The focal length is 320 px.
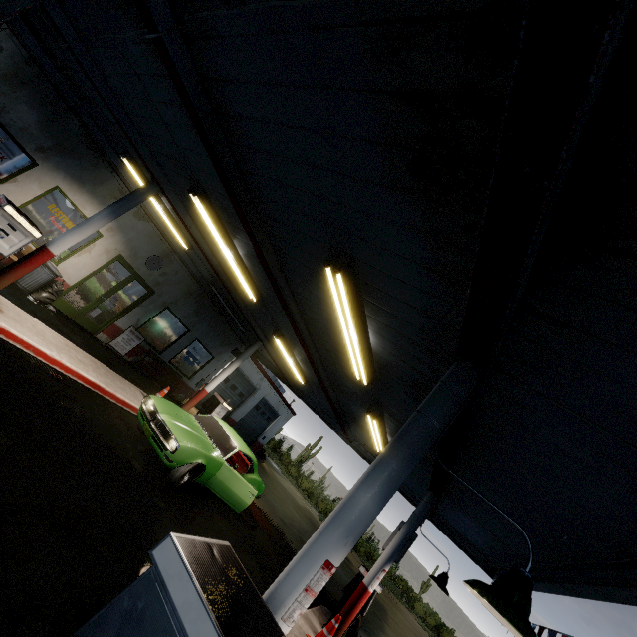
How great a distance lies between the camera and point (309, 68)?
2.31m

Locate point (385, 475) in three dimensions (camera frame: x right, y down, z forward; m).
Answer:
(0.54, 1.26, 2.56)

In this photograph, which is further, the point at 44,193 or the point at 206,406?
the point at 206,406

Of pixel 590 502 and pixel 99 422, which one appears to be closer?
pixel 590 502

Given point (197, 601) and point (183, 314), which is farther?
point (183, 314)

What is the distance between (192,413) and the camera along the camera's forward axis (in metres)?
15.6

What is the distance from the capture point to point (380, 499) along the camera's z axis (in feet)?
8.21

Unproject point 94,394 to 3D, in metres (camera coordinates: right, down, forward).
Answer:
(-5.18, 1.76, 7.35)

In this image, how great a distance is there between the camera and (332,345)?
641 centimetres

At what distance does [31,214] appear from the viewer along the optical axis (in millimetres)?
8734

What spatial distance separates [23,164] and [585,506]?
13.0 meters

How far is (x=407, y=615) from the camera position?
31.0 m

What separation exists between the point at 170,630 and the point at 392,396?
489 centimetres

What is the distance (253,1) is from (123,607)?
372 cm

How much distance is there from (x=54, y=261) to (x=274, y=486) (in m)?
17.8

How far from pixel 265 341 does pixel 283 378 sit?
151 inches

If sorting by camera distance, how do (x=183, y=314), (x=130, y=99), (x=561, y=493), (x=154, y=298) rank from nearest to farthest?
(x=561, y=493) < (x=130, y=99) < (x=154, y=298) < (x=183, y=314)

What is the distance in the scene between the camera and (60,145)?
27.7ft

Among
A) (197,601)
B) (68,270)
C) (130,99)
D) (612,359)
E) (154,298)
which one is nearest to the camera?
(197,601)

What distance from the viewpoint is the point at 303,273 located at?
4.99 m

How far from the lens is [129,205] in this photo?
6895 mm

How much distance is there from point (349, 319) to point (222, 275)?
19.5 ft

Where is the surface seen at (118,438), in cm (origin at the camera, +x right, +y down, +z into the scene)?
(-418, 251, 667)
